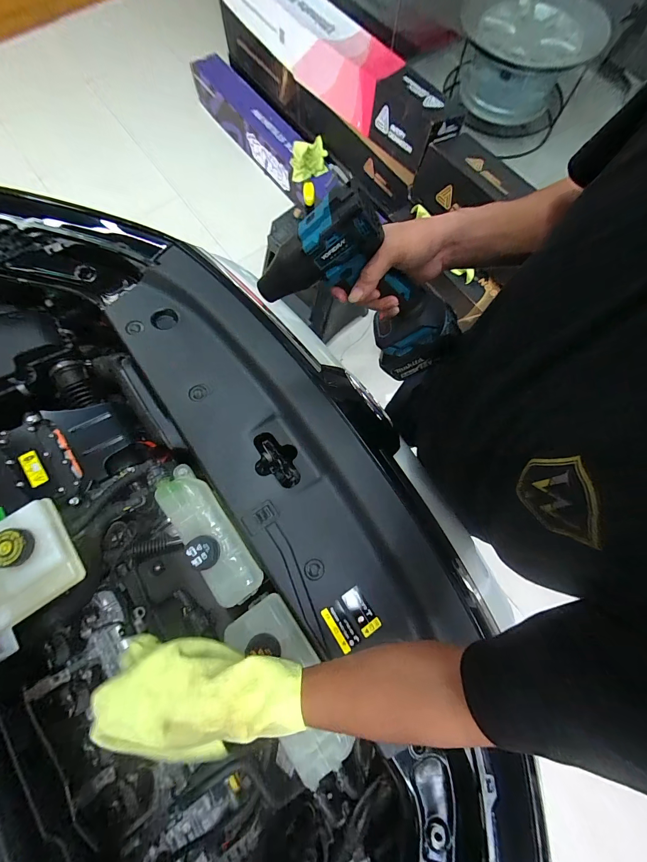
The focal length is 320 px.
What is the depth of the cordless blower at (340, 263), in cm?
39.1
